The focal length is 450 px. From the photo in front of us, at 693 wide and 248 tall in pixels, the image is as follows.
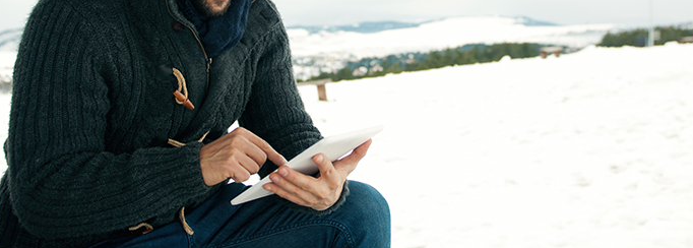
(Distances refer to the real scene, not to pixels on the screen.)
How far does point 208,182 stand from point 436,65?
14.9m

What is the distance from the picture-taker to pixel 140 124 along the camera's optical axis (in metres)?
0.91

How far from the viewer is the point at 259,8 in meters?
1.09

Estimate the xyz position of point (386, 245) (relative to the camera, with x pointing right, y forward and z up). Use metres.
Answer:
(0.09, 1.05, -0.28)

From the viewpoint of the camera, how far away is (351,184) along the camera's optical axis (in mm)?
1111

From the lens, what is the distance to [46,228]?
74 cm

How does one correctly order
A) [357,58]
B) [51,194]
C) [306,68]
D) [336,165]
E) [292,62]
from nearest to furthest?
1. [51,194]
2. [336,165]
3. [292,62]
4. [306,68]
5. [357,58]

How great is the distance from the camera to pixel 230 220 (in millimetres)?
1038

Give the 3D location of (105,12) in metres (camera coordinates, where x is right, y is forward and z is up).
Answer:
(-0.45, 0.83, 0.21)

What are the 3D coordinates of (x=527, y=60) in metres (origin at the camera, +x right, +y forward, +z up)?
(3.62, 8.98, 1.27)

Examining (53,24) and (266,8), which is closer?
(53,24)

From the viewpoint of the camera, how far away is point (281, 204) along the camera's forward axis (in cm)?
104

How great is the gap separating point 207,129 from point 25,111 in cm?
37

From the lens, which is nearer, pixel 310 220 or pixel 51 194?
pixel 51 194

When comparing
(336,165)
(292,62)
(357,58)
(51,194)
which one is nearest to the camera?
(51,194)

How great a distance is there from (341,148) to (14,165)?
55 centimetres

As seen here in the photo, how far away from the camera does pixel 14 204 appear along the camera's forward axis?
0.73 metres

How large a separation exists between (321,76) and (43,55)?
1107 cm

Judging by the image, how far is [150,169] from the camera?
0.79 metres

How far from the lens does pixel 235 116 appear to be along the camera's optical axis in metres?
1.14

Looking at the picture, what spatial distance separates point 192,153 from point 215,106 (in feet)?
0.71

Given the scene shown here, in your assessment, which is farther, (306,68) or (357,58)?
(357,58)

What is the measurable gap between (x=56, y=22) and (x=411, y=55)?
46.5 ft
